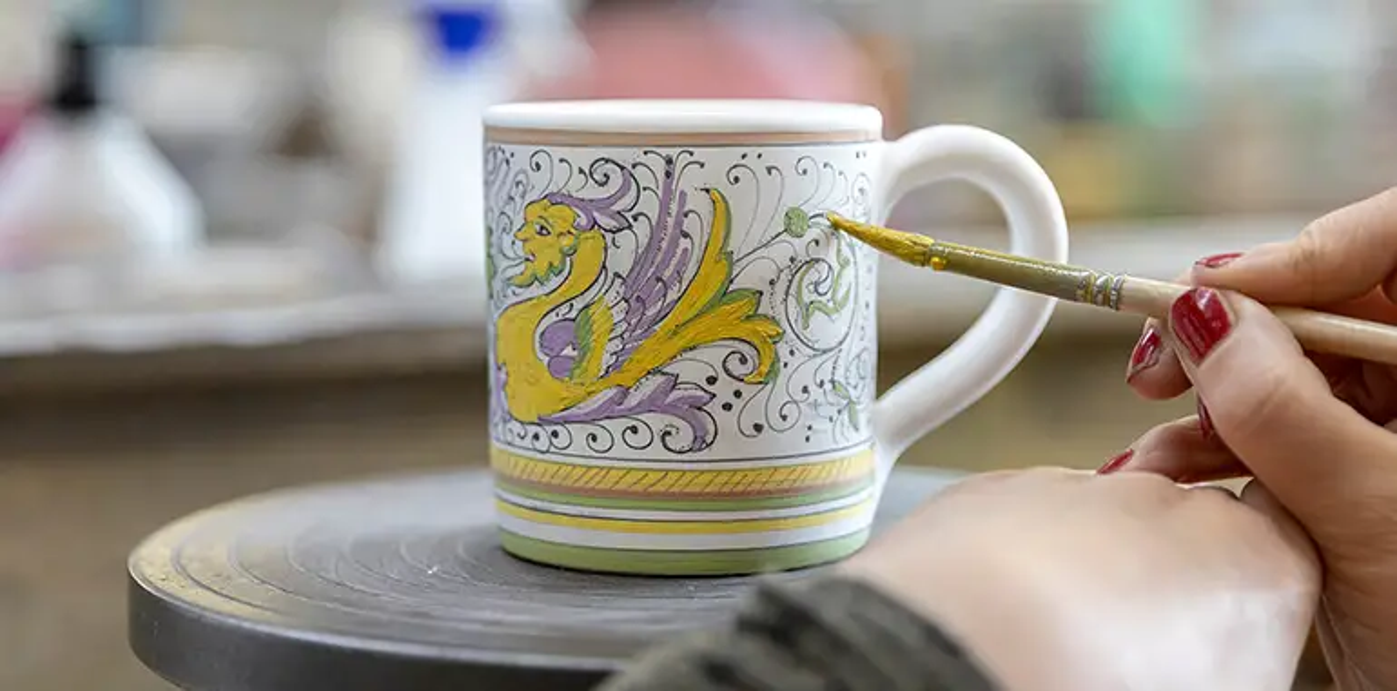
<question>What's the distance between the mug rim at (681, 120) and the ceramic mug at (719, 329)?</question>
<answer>about 1.7 inches</answer>
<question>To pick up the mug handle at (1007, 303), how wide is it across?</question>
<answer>about 1.6 inches</answer>
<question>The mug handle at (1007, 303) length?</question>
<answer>about 3.1 inches</answer>
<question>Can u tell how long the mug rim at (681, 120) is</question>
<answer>about 3.1 inches</answer>
